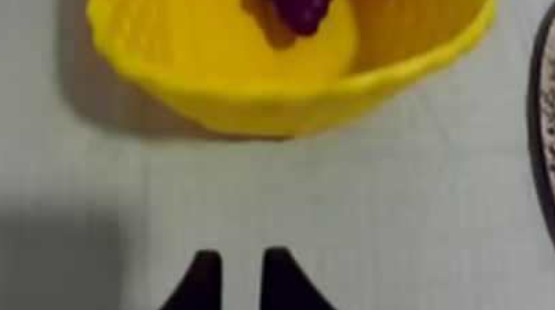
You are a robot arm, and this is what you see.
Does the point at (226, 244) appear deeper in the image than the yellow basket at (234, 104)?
yep

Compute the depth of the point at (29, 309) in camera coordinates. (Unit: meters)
approx. 0.285 meters

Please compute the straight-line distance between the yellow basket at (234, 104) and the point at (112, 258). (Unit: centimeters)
approx. 13.6 centimeters

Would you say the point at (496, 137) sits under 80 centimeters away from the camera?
yep

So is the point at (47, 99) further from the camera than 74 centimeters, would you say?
nope

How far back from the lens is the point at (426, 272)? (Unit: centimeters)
approx. 31.2 centimeters

